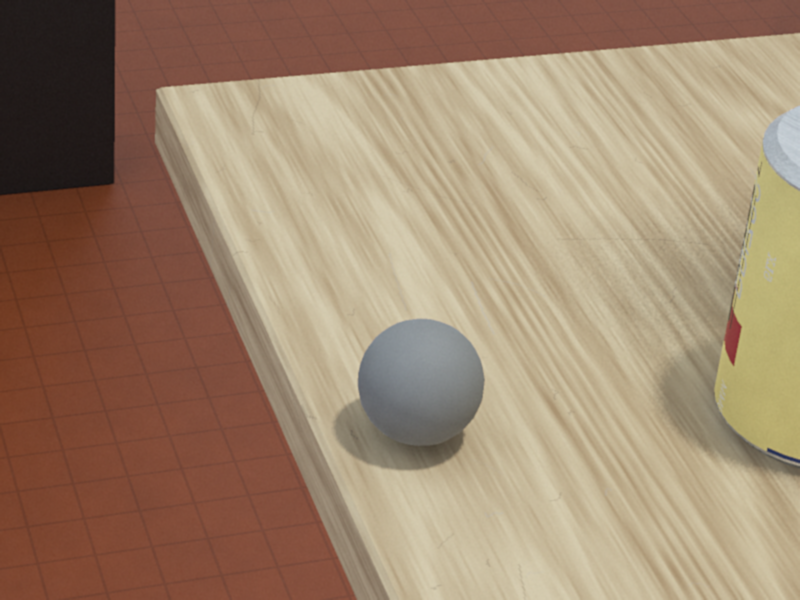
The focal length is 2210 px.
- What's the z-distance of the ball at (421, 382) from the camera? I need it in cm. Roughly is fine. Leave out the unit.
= 72
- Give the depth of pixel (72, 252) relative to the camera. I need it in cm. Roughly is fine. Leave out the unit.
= 250
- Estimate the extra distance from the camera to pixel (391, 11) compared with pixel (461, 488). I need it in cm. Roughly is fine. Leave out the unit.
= 233
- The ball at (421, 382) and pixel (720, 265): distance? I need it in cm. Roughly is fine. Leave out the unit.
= 18
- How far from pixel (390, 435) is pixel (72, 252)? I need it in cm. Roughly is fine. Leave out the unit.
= 180
